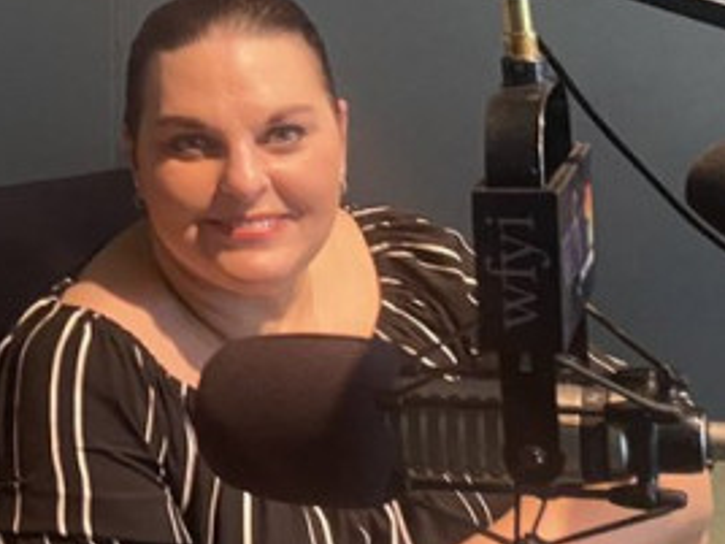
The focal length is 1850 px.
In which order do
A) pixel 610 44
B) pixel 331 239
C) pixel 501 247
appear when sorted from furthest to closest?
pixel 610 44, pixel 331 239, pixel 501 247

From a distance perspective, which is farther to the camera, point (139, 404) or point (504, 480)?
point (139, 404)

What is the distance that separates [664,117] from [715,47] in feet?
0.33

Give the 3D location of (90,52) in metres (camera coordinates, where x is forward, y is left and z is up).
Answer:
(2.49, 0.37, 0.30)

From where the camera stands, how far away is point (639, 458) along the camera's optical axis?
87 centimetres

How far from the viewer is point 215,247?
1.61m

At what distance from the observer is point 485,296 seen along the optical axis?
0.82 m

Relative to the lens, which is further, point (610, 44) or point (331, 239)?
point (610, 44)

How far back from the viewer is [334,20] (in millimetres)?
2354

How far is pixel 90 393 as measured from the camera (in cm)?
152

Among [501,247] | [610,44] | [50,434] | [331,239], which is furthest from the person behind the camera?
[610,44]

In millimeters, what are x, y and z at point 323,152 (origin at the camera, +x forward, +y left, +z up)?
(1668, 36, 107)

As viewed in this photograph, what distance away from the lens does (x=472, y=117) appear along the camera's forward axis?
2342 millimetres

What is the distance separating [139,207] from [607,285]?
2.31 ft

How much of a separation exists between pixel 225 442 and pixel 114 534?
1.91 feet

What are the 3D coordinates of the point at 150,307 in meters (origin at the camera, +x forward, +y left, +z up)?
(1.64, 0.19, -0.03)

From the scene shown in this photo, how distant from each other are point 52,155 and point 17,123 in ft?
0.22

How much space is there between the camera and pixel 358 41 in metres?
2.35

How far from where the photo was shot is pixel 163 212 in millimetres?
1627

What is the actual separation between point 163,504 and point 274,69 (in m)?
0.40

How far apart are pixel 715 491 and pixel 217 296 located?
0.47 metres

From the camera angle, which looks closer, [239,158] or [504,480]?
[504,480]

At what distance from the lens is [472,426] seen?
0.86m
